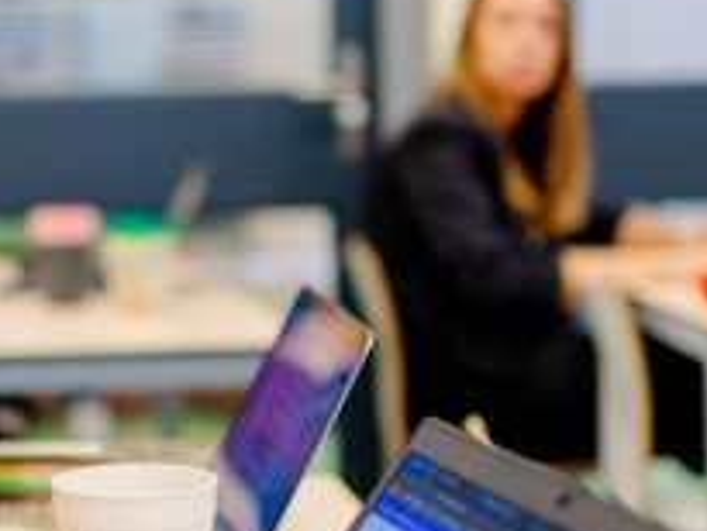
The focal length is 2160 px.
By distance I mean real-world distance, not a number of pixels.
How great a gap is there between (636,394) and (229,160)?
1817 mm

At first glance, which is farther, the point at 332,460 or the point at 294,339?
the point at 332,460

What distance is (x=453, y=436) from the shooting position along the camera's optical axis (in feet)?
3.42

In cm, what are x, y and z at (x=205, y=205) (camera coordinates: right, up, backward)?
(-35, 14, -519)

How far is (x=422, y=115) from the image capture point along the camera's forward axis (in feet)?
13.9

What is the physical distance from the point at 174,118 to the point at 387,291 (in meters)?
1.12

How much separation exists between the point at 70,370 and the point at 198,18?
203 centimetres

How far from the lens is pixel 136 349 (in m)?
3.40

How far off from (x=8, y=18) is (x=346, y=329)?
3.98 meters

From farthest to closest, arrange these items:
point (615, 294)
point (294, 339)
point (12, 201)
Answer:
point (12, 201)
point (615, 294)
point (294, 339)

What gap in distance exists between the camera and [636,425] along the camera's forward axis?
3.64 meters

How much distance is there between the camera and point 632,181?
519 cm

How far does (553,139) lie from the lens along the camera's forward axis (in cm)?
446

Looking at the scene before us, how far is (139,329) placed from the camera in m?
3.58

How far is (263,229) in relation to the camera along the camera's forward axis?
17.4ft

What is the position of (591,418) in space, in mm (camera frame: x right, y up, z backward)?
(440, -285, -4143)

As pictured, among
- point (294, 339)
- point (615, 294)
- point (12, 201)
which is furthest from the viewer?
point (12, 201)

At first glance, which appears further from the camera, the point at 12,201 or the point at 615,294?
the point at 12,201

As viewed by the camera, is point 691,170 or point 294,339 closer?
point 294,339

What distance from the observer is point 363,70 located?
5.30m

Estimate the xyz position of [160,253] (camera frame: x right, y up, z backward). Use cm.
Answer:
(-34, 2, -380)

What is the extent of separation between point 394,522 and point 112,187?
4147mm

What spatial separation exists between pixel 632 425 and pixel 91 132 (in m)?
1.93
